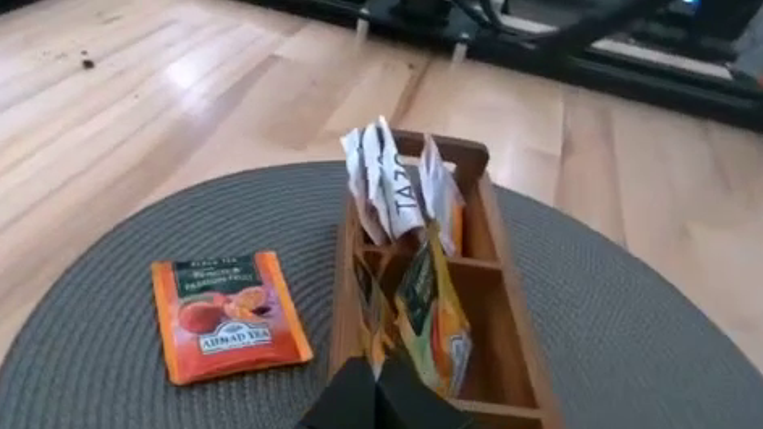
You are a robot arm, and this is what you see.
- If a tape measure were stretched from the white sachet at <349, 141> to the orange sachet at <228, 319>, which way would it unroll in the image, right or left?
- Left.
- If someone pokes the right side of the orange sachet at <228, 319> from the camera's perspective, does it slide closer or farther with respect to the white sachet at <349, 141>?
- Farther.
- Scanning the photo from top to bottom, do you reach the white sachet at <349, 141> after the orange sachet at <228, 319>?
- No.
